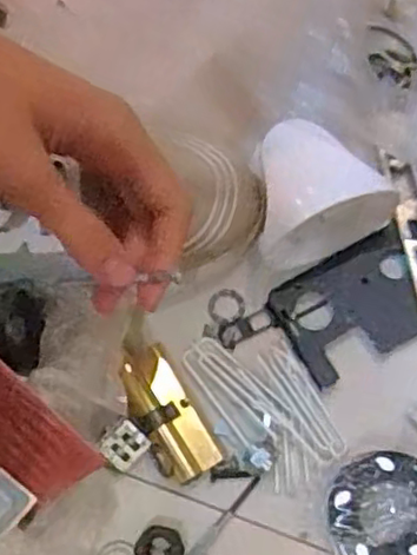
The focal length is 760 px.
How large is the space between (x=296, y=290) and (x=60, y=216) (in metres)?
0.15

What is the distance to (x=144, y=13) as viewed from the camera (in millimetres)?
362

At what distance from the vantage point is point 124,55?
396mm

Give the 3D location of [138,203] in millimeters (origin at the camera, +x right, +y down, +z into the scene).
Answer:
(-28, -29, 317)

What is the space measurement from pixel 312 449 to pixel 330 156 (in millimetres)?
147

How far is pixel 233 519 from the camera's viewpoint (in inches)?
14.61

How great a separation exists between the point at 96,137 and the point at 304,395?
0.542 feet

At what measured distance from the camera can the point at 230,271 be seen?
40.5cm

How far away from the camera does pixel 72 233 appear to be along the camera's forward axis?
0.974ft

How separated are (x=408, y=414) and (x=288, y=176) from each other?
0.452ft

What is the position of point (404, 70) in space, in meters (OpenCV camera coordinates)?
(0.109, -0.114, 0.424)

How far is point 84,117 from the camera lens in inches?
11.70

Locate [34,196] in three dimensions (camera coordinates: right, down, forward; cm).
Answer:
(-6.3, -2.9, 29.0)

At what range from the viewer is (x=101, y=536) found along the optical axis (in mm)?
373

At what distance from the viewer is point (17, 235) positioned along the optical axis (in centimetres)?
35.5

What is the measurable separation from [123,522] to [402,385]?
15.7cm

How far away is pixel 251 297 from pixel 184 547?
133 mm

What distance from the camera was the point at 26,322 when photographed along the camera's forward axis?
38.8 centimetres
